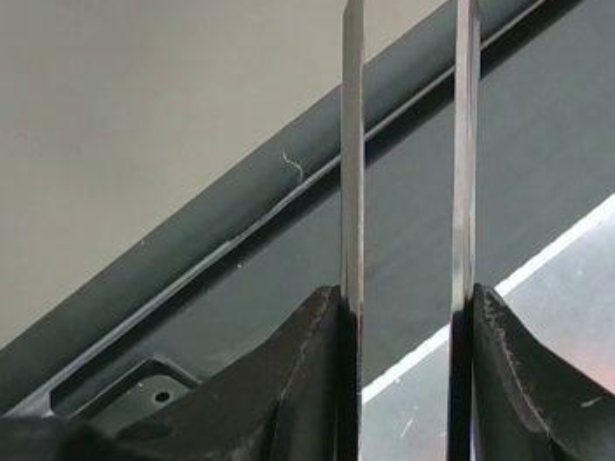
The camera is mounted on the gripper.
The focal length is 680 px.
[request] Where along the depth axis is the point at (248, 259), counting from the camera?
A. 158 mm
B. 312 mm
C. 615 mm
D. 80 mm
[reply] B.
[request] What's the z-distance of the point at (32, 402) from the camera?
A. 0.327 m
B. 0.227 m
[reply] A.
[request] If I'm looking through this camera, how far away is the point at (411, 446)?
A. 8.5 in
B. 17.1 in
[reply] B.
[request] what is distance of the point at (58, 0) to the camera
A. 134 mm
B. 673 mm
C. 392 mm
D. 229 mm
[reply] D.
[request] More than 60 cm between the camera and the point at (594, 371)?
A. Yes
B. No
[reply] B.
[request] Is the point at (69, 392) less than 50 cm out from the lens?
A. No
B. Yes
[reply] B.
